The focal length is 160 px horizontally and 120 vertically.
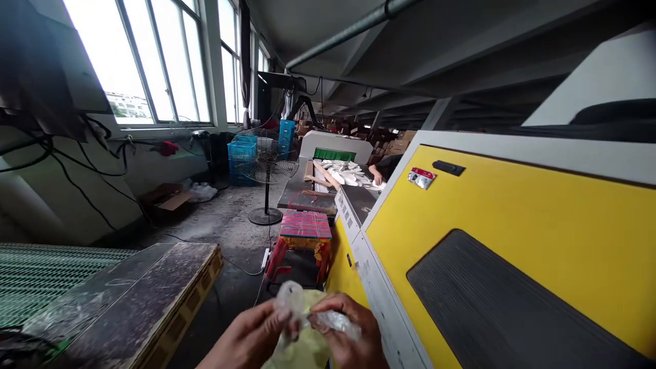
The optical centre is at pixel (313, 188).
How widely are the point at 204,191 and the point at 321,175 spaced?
1.643 m

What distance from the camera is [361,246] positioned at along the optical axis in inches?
29.28

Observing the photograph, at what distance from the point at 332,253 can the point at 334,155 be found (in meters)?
2.419

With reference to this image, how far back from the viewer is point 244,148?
8.791 ft

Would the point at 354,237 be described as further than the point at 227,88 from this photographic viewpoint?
No

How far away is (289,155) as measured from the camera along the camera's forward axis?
201.26 inches

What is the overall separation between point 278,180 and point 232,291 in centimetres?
243.0

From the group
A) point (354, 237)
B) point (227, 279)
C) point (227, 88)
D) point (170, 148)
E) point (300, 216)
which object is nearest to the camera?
point (354, 237)

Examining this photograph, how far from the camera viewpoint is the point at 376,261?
610mm

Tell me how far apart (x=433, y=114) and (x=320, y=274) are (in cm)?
740.8

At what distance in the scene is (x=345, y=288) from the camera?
0.815m

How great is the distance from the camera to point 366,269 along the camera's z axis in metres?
0.659

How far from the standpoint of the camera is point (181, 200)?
6.633 feet

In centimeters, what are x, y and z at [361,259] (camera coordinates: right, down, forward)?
(21.2, 42.3, 72.0)

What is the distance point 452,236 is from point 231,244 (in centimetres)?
183.1

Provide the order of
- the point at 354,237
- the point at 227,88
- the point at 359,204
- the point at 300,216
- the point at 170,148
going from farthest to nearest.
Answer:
the point at 227,88 > the point at 170,148 > the point at 300,216 > the point at 359,204 > the point at 354,237

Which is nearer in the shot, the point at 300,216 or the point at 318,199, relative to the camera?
the point at 300,216

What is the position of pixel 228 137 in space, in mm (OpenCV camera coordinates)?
(-1682, -1299, 3146)

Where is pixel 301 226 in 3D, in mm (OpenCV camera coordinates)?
(-81, 326, 1029)

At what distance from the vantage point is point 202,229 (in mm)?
1798

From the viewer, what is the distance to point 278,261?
102.8cm

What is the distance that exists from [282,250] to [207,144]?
219.8 centimetres

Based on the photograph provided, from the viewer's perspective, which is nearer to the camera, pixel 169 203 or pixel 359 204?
pixel 359 204
